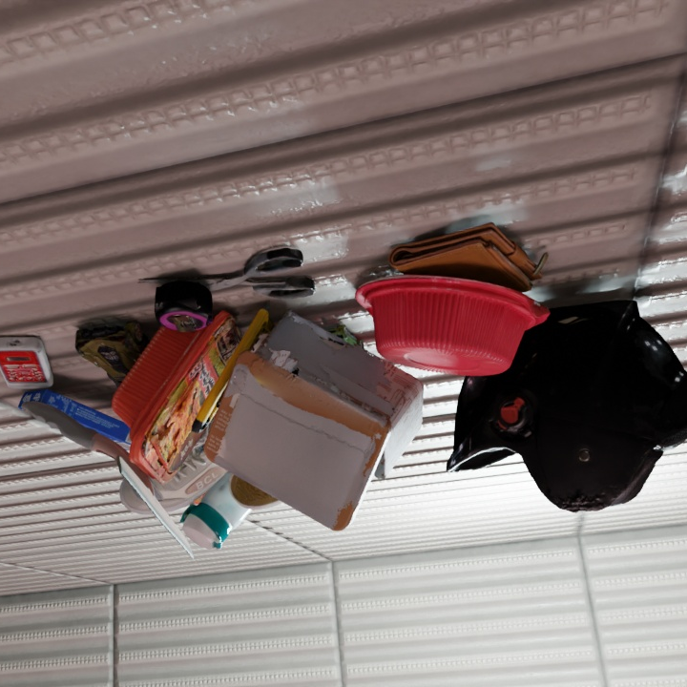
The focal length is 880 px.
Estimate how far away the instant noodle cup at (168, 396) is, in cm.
96.5
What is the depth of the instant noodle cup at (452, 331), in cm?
88.3
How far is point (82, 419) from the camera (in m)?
1.12
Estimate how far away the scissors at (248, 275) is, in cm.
85.8
